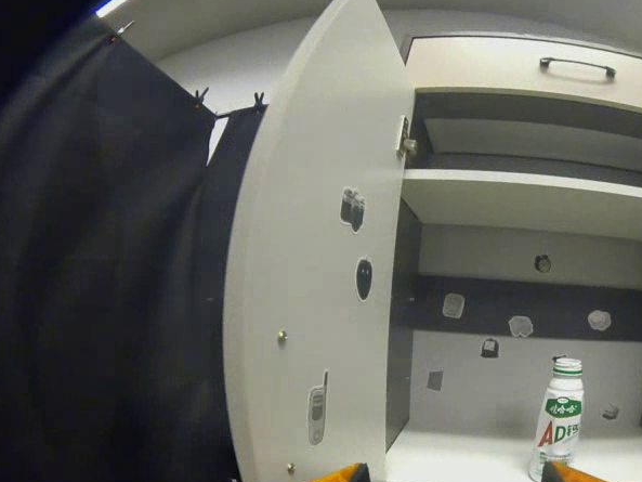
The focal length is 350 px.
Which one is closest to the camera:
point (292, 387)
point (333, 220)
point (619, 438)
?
point (292, 387)

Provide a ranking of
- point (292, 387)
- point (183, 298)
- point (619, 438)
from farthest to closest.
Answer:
point (183, 298)
point (619, 438)
point (292, 387)

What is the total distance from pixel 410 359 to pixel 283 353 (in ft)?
1.572

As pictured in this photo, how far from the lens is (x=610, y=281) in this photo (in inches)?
18.92

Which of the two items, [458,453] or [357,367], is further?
[458,453]

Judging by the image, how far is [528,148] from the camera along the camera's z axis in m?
0.557

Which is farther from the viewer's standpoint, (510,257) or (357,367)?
(510,257)

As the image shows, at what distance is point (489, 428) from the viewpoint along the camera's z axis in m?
0.504

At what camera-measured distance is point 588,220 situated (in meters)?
0.439

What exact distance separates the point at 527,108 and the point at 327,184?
391 millimetres

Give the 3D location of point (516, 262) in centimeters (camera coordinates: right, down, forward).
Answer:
(36.3, 3.9, 57.1)

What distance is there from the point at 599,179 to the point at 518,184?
337 mm

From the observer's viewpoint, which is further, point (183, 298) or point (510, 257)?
point (183, 298)

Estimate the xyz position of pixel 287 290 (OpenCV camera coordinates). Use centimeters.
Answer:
(-2.1, 3.2, 20.4)

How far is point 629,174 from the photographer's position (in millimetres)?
499

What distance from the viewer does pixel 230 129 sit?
113.6 centimetres

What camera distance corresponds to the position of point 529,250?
565 mm

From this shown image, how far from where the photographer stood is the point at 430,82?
1.483ft

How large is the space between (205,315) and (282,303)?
0.824 metres

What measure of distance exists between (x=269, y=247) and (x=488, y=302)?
1.732 feet

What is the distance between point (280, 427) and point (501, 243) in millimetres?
569

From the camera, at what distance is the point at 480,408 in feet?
1.754

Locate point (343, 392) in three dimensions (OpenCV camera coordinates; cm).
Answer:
(1.2, 13.9, 26.1)
